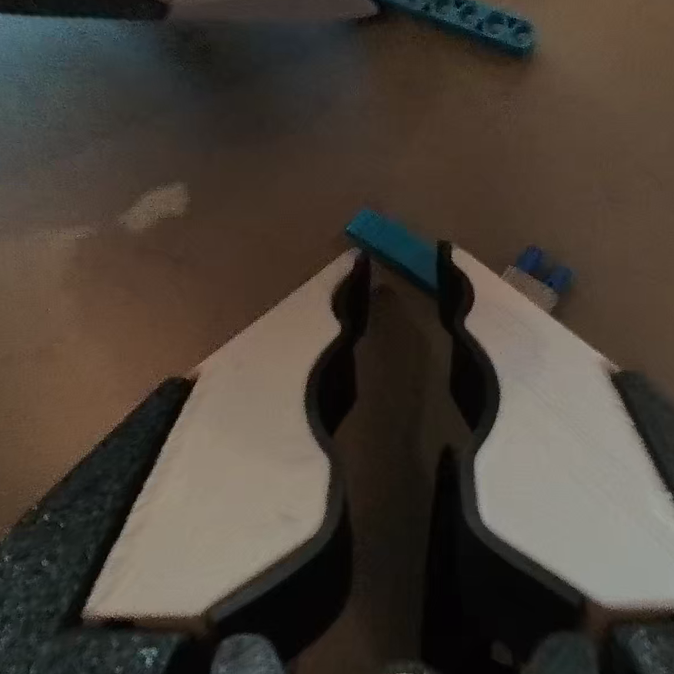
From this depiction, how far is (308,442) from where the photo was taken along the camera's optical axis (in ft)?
0.277

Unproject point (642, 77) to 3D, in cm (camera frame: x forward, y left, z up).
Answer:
(16.3, -8.8, 7.4)

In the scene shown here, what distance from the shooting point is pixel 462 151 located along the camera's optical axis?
0.167 metres

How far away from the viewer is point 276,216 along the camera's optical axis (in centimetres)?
17.1

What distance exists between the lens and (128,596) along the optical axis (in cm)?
6.9

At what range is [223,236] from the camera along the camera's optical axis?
172 millimetres

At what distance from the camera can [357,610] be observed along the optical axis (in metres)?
0.144

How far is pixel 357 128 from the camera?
0.174 meters

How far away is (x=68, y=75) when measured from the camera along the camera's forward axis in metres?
0.193

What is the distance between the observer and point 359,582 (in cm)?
14.6
